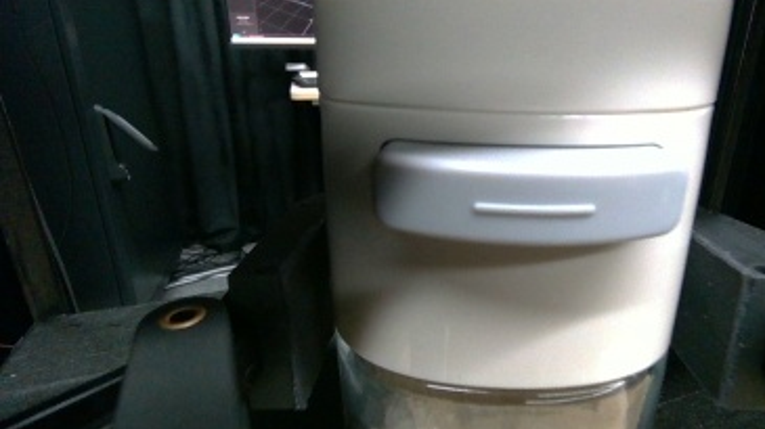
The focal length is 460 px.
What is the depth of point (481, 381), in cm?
6.4
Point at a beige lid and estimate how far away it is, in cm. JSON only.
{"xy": [522, 44], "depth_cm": 5.1}
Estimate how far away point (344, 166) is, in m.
0.06
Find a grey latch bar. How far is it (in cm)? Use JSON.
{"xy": [529, 191], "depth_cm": 5.1}
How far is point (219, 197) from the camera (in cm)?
172.3
